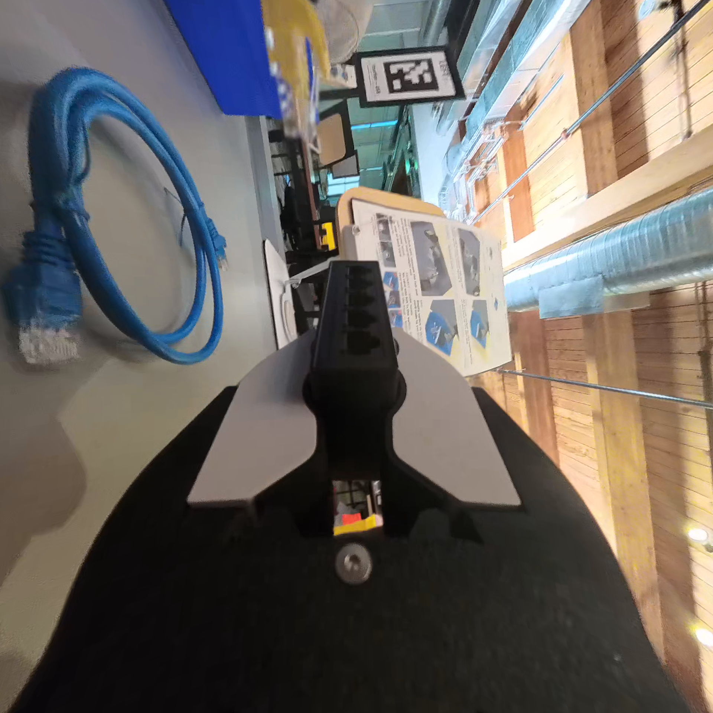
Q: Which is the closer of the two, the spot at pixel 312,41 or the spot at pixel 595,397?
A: the spot at pixel 312,41
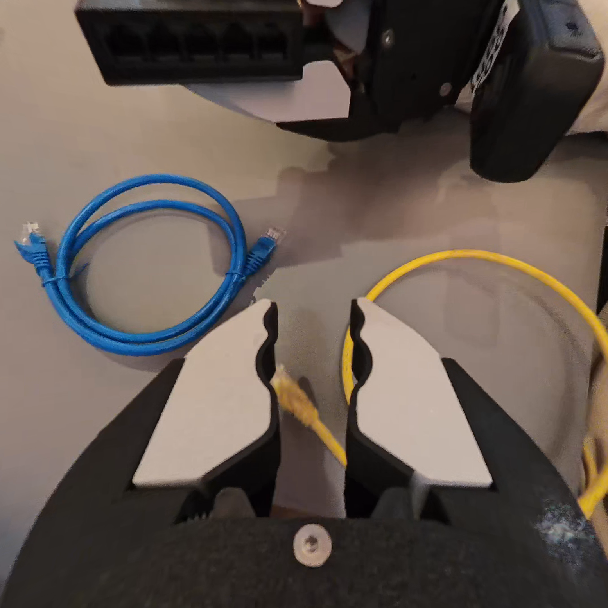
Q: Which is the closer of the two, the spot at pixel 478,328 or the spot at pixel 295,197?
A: the spot at pixel 478,328
